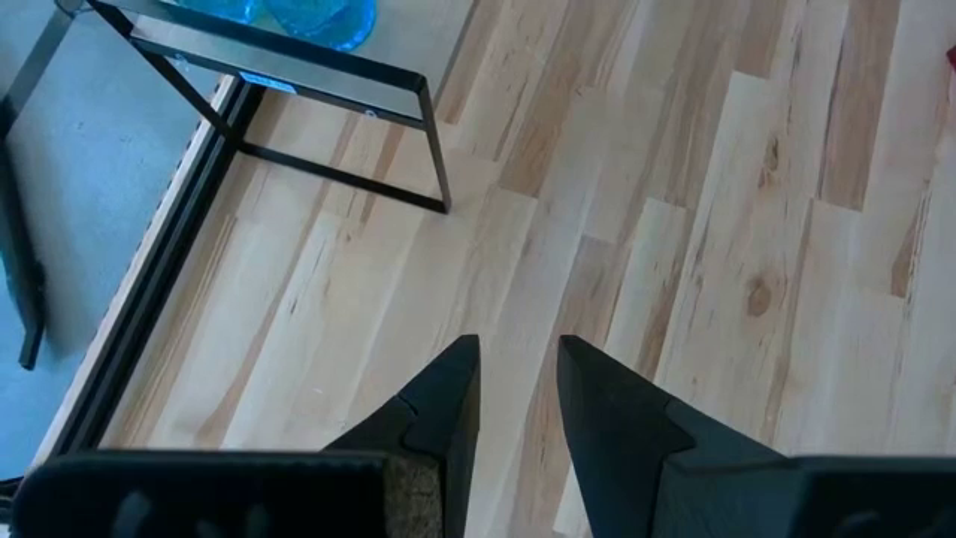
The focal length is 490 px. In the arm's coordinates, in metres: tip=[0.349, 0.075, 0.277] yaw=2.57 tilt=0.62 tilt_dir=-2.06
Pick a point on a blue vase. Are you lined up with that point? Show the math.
Blue vase: at (333, 23)
Where the gripper would land if it went straight down: (516, 393)
Error right in the image ≈ -0.098 m
Error up in the image ≈ 0.194 m
Image right, in the arm's axes = (cos(yaw), sin(yaw)) = (cos(2.57), sin(2.57)) = (-0.841, 0.541)
Image up, in the arm's axes = (-sin(yaw), cos(yaw)) = (-0.541, -0.841)
Move = error right × image right + error up × image up = -0.098 × (-0.841, 0.541) + 0.194 × (-0.541, -0.841) = (-0.023, -0.216) m
Target = tip + move = (0.349, 0.075) + (-0.023, -0.216) = (0.326, -0.141) m
Length of the move = √((-0.023)² + (-0.216)²) = 0.217 m
Lined up (within 0.02 m)? 0.217 ≥ 0.02, so no
